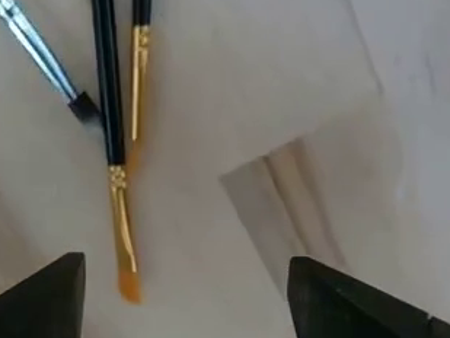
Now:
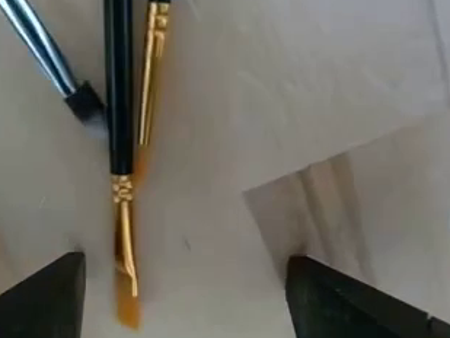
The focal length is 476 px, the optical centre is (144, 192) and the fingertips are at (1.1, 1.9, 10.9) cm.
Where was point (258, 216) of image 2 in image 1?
[233, 197]
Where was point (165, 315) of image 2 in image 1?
[163, 290]
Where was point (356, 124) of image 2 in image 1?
[305, 114]
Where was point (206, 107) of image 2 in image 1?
[182, 106]
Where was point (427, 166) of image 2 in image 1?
[372, 147]
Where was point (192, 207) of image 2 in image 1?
[178, 191]
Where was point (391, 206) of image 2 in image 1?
[345, 183]
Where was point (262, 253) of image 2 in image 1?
[240, 229]
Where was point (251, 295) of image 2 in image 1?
[235, 268]
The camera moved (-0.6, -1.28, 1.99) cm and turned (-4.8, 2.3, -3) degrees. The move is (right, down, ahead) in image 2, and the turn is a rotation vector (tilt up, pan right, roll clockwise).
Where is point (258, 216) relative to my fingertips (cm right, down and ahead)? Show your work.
Same point in image 1: (233, 197)
Lens distortion: small
Corrected for the turn = (233, 197) rotated by (4.8, -2.3, 3) degrees = (214, 161)
Shift in y = 161 − 216 = -55 px
Pixels from centre = 161 − 192 = -31 px
Depth = (focal length × move down − pixels from centre × move ahead) ÷ shift = (476 × (-1.28) − (-31) × 1.99) ÷ (-55) = (-609.28 − (-61.69)) ÷ (-55) = -547.59 ÷ (-55) = 10.0 cm
Right of the camera = (x − centre x) × depth ÷ focal length = (258 − 144) × 10.0 ÷ 476 = 2.4 cm
Down from the camera = (y − centre y) × depth ÷ focal length = (216 − 192) × 10.0 ÷ 476 = 0.5 cm
Offset = (right, down, depth) − fingertips = (2.4, 0.5, 10.0) − (1.1, 1.9, 10.9) = (1.3, -1.4, -0.9) cm
Between the fingers? maybe
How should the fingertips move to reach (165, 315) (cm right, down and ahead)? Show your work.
Same point in image 1: (163, 290)
Lens distortion: small
Corrected for the turn = (163, 290) rotated by (4.8, -2.3, 3) degrees = (140, 249)
Shift in y = 249 − 315 = -66 px
Pixels from centre = 249 − 192 = 57 px
Depth = (focal length × move down − pixels from centre × move ahead) ÷ shift = (476 × (-1.28) − 57 × 1.99) ÷ (-66) = (-609.28 − 113.43) ÷ (-66) = -722.71 ÷ (-66) = 11.0 cm
Right of the camera = (x − centre x) × depth ÷ focal length = (165 − 144) × 11.0 ÷ 476 = 0.5 cm
Down from the camera = (y − centre y) × depth ÷ focal length = (315 − 192) × 11.0 ÷ 476 = 2.8 cm
Offset = (right, down, depth) − fingertips = (0.5, 2.8, 11.0) − (1.1, 1.9, 10.9) = (-0.6, 0.9, 0.1) cm
Between the fingers? yes
